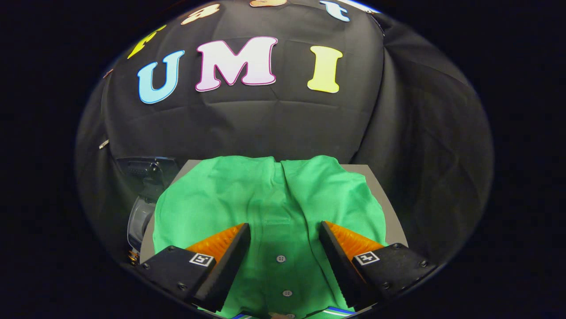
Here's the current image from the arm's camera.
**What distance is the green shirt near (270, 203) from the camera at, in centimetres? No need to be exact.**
I'd say 17cm.

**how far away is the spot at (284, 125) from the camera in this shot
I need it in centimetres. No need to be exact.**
That's 67cm.

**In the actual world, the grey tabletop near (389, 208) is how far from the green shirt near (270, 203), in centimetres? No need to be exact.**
My estimate is 18cm.

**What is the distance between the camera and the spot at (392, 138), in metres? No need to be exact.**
Estimated at 0.60m.

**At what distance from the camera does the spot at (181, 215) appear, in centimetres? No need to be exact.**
Maybe 13cm.

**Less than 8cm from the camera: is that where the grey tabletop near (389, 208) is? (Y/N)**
N

